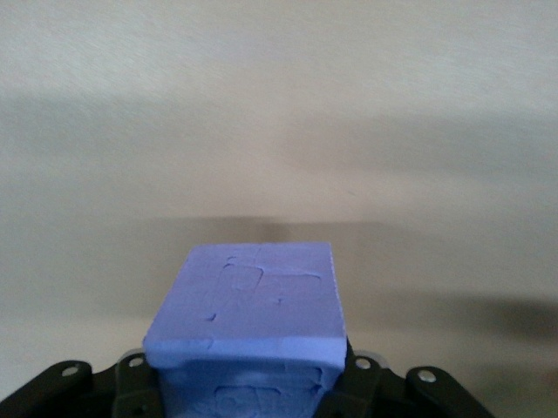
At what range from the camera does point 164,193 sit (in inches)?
7.88

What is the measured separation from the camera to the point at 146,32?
6.79 inches

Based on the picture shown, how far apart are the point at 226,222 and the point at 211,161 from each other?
0.123ft

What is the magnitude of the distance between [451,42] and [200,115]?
0.440 ft

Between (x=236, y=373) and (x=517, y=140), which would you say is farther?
(x=517, y=140)

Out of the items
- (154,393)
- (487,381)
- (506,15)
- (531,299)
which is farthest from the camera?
(487,381)

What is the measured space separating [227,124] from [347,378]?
0.453 ft

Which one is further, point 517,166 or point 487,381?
point 487,381

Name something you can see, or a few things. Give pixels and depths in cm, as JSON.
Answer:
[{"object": "purple block", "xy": [248, 300], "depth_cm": 11.7}]

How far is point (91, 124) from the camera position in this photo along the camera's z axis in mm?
189

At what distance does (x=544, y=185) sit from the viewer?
18.8 centimetres

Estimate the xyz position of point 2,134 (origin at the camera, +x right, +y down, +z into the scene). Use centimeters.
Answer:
(-16.1, -4.5, 19.3)

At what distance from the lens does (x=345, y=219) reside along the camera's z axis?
0.200 meters

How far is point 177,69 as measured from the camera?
0.582ft

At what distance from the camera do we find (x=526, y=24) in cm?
16.4

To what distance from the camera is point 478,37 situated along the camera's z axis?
0.166 metres

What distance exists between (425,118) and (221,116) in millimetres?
110

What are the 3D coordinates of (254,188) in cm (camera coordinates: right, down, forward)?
(-1.6, -1.4, 19.7)
